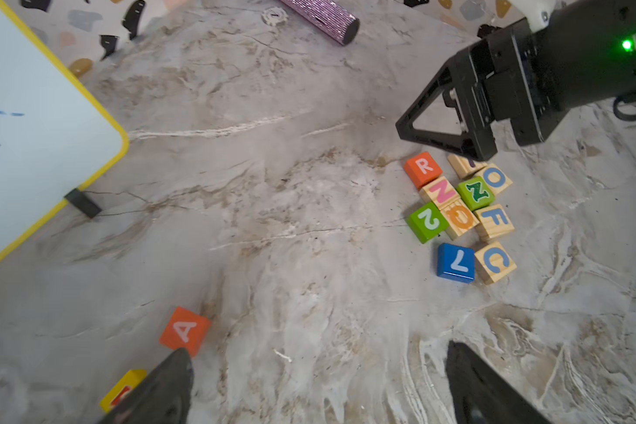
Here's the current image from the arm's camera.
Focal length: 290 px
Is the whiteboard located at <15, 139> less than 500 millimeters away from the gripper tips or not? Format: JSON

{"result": true}

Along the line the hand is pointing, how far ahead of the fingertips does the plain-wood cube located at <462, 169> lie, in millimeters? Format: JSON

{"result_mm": 243}

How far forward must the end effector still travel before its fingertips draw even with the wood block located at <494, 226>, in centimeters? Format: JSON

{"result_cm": 18.9}

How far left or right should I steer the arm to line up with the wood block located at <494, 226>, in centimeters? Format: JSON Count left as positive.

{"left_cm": -17.5}

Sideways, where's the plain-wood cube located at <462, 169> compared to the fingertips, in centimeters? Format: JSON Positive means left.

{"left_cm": -15.8}

